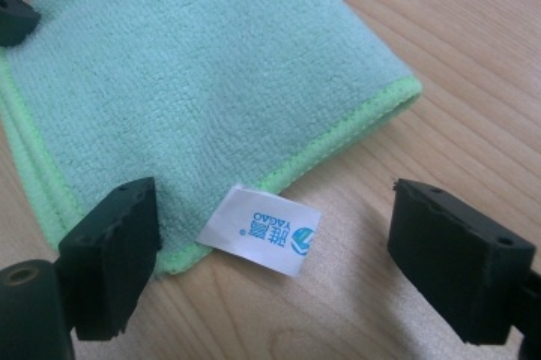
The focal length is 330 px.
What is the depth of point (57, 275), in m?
0.060
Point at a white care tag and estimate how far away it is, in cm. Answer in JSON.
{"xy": [260, 227], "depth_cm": 8.8}
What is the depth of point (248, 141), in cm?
9.4
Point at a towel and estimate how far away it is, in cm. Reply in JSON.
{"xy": [205, 93], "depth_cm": 9.8}
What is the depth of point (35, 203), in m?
0.111
